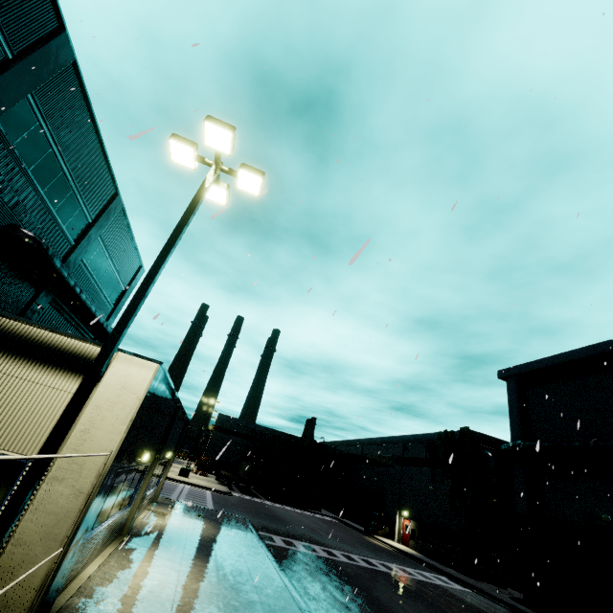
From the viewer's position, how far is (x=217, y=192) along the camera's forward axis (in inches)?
342

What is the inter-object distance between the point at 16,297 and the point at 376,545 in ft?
111

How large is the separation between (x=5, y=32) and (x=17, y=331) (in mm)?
9525

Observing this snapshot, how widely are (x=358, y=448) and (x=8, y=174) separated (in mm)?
49713

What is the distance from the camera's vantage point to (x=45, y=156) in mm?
12406

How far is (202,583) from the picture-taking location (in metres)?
9.25

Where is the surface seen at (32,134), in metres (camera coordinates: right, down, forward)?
(-10.28, -6.44, 11.48)

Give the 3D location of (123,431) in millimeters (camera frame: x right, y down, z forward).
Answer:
(-3909, 2664, 6531)

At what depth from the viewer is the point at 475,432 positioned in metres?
28.4

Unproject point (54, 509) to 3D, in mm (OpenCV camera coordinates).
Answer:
(-4719, 3787, 5730)

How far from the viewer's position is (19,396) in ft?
21.2

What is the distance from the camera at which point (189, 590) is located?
8578 millimetres

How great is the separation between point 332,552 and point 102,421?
20634mm

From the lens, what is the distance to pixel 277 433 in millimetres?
64750

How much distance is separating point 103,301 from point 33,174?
1062cm

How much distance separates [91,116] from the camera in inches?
540

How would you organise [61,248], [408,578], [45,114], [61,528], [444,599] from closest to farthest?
[61,528] < [45,114] < [61,248] < [444,599] < [408,578]

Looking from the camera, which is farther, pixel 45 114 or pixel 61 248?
pixel 61 248

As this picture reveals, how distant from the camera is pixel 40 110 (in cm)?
1132

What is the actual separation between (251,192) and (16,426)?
7400 mm

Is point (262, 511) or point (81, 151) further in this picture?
point (262, 511)

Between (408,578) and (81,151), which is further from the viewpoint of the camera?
(408,578)

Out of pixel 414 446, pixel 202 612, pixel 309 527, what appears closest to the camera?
pixel 202 612
